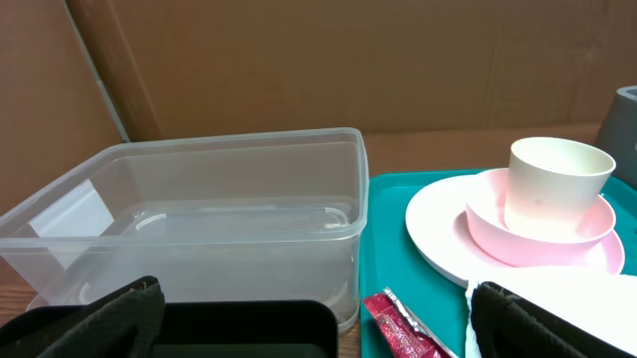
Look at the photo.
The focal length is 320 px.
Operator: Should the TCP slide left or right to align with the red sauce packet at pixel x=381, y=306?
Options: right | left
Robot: right
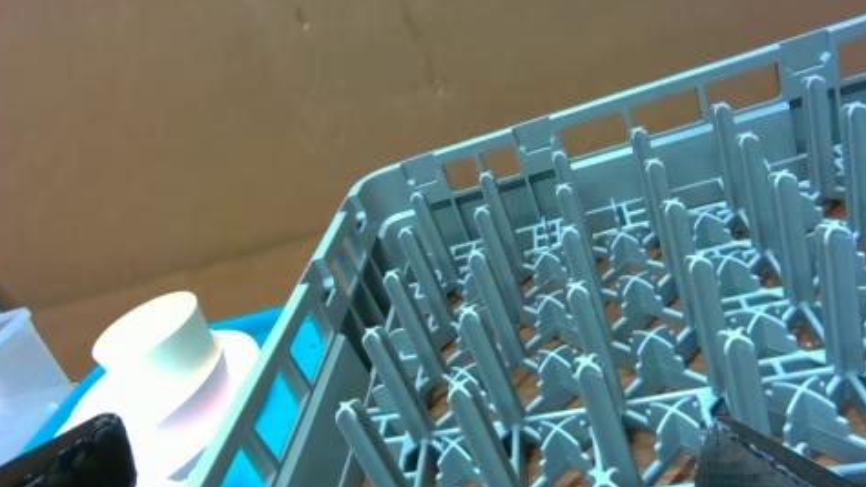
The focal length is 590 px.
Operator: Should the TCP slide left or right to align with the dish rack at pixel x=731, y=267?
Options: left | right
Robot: right
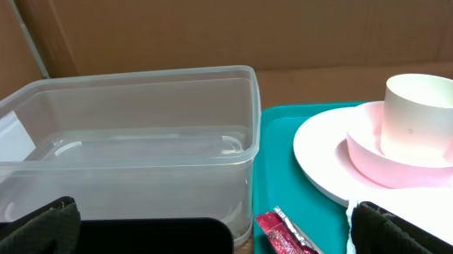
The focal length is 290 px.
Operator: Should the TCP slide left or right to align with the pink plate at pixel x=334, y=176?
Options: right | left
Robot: right
